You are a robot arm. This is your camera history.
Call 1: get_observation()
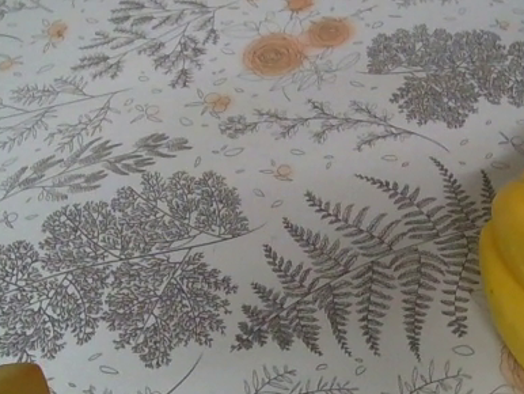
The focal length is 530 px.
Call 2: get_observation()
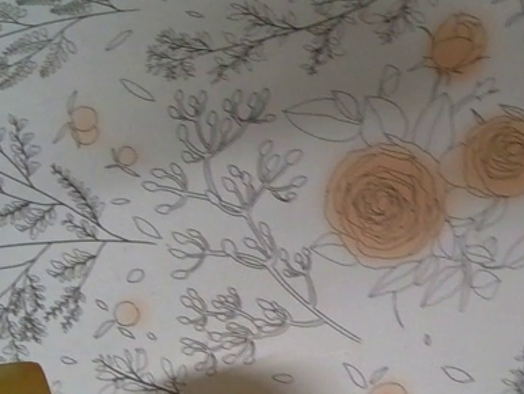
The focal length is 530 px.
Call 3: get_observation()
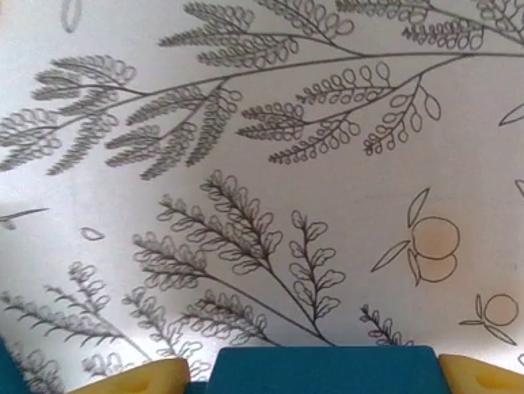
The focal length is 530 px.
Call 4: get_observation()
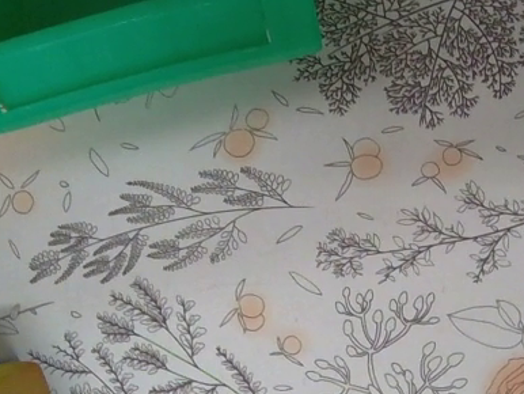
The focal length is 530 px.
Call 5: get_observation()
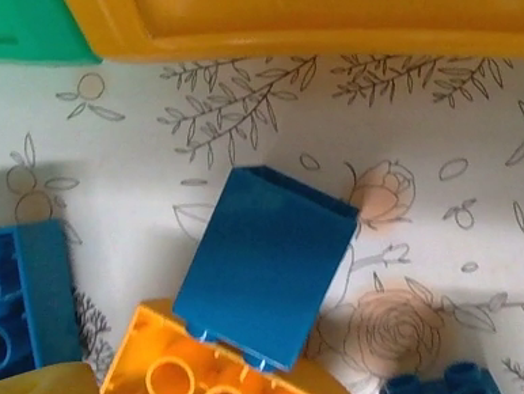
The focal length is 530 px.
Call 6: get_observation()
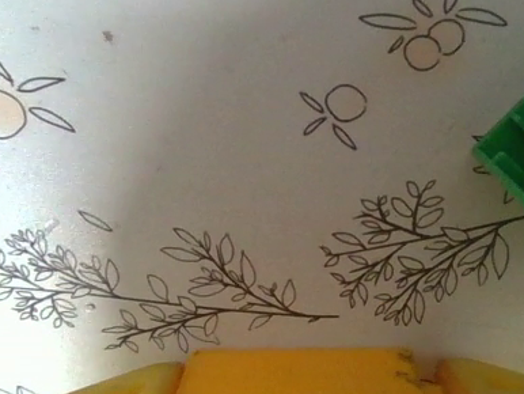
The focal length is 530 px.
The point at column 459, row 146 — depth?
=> 0.076 m
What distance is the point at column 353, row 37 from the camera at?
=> 0.073 m
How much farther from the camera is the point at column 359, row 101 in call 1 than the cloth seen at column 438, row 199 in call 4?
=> 0.131 m
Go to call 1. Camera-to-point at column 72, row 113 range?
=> 0.334 m
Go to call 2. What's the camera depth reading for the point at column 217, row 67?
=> 0.181 m
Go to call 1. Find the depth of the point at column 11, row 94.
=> 0.350 m
